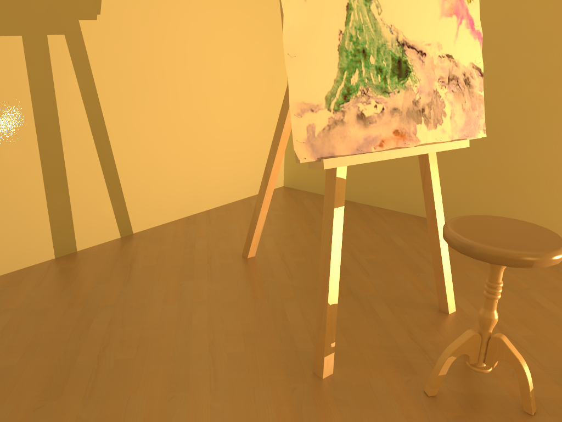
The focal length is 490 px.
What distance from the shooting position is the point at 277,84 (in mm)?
3703

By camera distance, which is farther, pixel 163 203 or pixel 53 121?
pixel 163 203

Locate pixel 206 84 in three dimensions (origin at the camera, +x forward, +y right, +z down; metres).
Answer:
(3.10, -0.48, -0.81)

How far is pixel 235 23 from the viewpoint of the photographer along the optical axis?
3.20m

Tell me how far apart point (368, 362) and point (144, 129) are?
182cm

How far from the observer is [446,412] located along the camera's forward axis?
4.94ft

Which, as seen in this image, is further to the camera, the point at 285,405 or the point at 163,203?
the point at 163,203

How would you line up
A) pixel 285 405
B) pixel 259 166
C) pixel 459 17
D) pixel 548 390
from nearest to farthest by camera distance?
pixel 285 405 < pixel 548 390 < pixel 459 17 < pixel 259 166

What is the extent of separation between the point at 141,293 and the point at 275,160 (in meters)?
0.86

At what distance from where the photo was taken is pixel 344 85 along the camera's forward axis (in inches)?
60.0

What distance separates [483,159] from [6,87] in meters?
2.65

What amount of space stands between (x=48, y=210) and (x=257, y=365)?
1.40 meters

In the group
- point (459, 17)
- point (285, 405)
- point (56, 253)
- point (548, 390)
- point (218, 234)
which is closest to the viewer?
point (285, 405)

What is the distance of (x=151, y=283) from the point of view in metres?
2.27

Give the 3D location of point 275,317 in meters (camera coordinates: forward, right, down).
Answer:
(2.02, -0.02, 0.44)

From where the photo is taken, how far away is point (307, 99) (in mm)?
1431

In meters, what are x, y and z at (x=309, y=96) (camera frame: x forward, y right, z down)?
(1.44, 0.08, -0.34)

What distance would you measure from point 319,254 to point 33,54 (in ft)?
5.59

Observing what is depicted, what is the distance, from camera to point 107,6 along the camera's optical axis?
245 centimetres

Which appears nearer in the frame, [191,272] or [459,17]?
[459,17]

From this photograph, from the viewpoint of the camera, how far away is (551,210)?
289 cm

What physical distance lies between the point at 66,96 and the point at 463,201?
243 cm

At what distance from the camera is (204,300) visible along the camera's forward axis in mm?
2129
